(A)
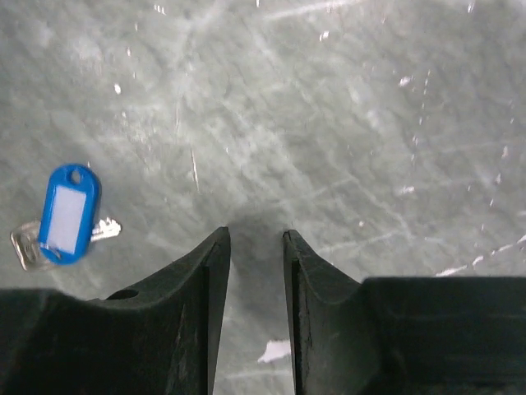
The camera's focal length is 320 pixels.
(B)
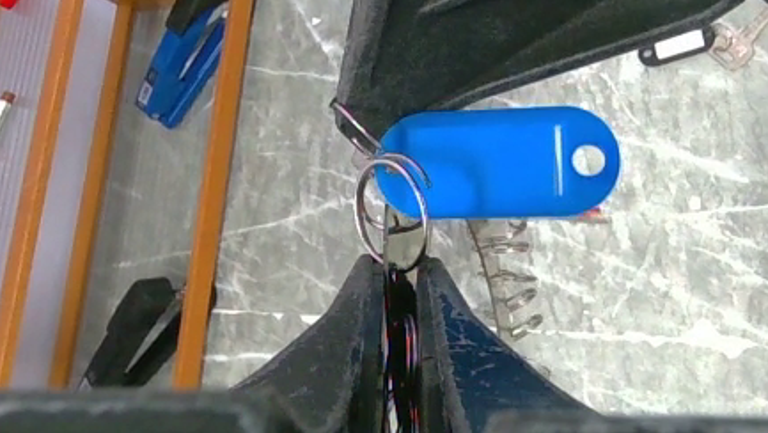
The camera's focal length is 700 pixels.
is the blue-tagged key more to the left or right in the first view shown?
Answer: Left.
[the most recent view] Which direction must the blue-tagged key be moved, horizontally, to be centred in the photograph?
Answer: Left.
